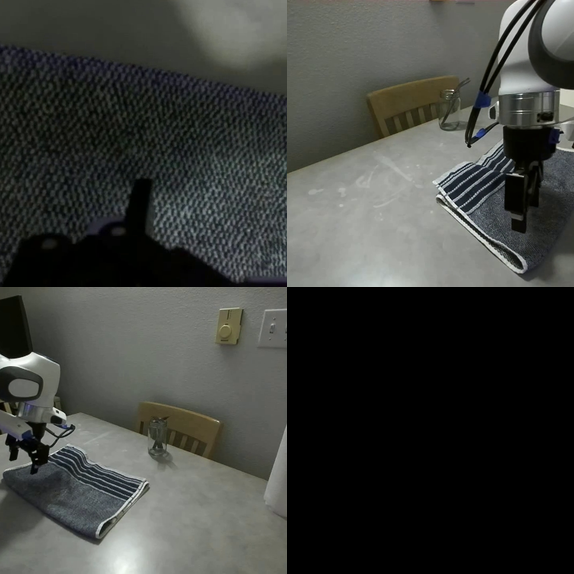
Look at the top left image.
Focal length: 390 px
Input: For this image, determine the depth of the towel at pixel <8, 142>. Report lengths in inches. Roughly is fine. Tell me briefly.
Output: Relative to the camera, the towel at pixel <8, 142> sits at a depth of 7in.
Input: So how far is the towel at pixel <8, 142> from point <60, 132> in inches? Roughly is fine. Tell me briefly.
Output: The estimated distance from point <60, 132> to the towel at pixel <8, 142> is 1in.
Input: As seen in the photo, which lies farther from the camera: point <285, 67> or point <4, 186>? Tell me briefly.
Output: As for point <285, 67> and point <4, 186>, the farther away is point <285, 67>.
Input: What is the distance between the camera and point <117, 35> in inches? Roughly is fine. Tell me briefly.
Output: Point <117, 35> appears at a camera distance of 8in.
